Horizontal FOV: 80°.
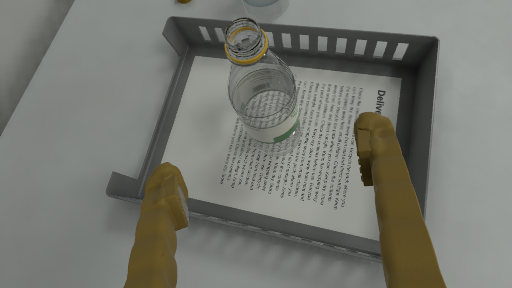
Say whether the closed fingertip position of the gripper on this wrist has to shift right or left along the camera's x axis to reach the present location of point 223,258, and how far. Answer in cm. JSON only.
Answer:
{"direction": "left", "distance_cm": 4.6}

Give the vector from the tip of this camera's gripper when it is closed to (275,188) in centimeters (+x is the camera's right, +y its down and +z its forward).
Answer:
(1.8, 4.9, 21.5)

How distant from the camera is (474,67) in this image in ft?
1.293

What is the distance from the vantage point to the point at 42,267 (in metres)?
0.417

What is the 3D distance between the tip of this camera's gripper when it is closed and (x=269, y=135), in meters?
0.143

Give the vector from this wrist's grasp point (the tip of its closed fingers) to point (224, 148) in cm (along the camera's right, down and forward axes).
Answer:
(-4.9, -0.2, 24.4)

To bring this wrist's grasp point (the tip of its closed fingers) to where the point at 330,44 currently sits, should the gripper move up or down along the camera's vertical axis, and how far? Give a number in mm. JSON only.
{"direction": "up", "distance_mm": 137}

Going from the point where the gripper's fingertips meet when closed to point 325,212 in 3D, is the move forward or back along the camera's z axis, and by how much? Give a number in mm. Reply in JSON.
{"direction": "forward", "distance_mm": 196}

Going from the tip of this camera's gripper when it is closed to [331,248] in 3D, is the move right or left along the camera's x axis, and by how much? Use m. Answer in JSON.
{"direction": "right", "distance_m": 0.068}

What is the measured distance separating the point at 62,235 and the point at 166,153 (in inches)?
7.19

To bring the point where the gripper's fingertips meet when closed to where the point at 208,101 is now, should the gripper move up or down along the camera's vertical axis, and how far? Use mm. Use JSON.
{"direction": "up", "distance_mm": 69}

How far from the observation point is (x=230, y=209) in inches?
15.39

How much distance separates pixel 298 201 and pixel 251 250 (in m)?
0.083

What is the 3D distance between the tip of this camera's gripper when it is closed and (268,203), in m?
0.221

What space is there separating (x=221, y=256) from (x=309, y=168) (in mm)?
155

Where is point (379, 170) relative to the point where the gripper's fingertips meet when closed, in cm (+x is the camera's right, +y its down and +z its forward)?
(3.9, 0.2, -6.1)

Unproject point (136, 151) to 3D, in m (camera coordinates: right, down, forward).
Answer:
(-0.173, 0.011, 0.445)

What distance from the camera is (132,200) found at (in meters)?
0.353

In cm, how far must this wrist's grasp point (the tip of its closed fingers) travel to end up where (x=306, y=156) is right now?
22.8

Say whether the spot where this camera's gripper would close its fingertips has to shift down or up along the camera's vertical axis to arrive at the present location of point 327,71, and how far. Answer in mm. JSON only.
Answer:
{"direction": "up", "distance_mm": 108}
